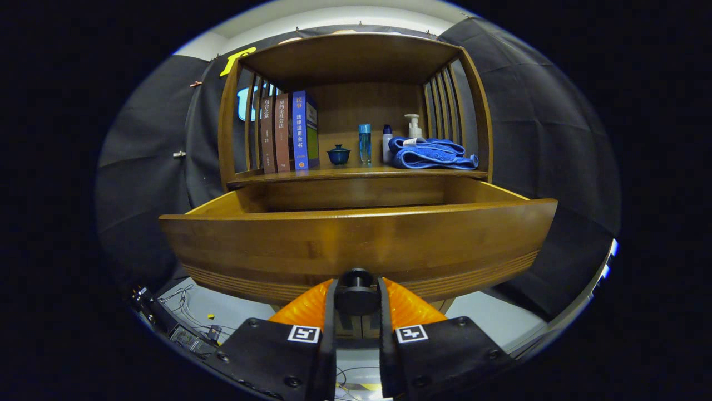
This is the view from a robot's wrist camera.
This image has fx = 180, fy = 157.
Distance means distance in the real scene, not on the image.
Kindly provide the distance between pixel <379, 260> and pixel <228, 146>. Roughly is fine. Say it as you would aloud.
Three hundred seventy-seven millimetres
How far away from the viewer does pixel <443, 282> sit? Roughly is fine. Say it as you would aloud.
One hundred fifty-four millimetres
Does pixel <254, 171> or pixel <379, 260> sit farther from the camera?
Pixel <254, 171>
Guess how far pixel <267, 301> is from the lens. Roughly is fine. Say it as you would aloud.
One hundred fifty-four millimetres
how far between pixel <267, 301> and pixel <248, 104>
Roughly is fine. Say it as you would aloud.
Four hundred eighty-five millimetres
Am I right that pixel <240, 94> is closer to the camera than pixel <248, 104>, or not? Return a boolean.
False
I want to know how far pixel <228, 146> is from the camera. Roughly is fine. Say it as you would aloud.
Two hundred eighty-five millimetres
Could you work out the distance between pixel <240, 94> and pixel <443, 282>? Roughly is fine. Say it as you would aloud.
One thousand three hundred thirty-five millimetres
